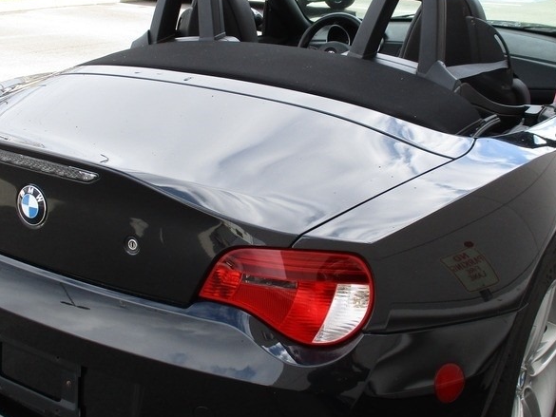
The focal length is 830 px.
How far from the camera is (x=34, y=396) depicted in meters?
1.98

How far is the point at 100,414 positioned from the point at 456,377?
2.62 feet

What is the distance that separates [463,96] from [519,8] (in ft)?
14.3

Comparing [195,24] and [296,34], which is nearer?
[195,24]

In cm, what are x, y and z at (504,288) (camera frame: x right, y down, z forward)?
(53, 19, 194)

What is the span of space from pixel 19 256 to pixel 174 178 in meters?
0.47

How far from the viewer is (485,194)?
6.59 feet

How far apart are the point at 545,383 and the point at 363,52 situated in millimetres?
1134

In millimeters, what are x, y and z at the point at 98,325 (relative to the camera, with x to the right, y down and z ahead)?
(-396, 257, 1827)

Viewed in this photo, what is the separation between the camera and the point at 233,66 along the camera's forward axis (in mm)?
2532

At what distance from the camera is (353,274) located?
1720mm

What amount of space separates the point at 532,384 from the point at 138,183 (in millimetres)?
1246

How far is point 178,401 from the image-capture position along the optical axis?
5.75ft

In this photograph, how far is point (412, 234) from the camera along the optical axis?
1801mm

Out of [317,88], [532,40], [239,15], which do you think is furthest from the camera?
[532,40]

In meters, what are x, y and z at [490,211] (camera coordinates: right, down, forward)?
(0.51, 0.01, 2.00)

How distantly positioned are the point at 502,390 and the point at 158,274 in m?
0.85

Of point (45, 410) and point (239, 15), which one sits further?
point (239, 15)

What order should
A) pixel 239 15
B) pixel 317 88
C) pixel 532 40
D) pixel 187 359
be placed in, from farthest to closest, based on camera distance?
pixel 532 40
pixel 239 15
pixel 317 88
pixel 187 359

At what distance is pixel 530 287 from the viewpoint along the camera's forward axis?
2.03 meters

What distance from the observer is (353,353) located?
66.7 inches

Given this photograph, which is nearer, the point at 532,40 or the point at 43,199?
the point at 43,199

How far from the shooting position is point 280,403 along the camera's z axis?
168 cm
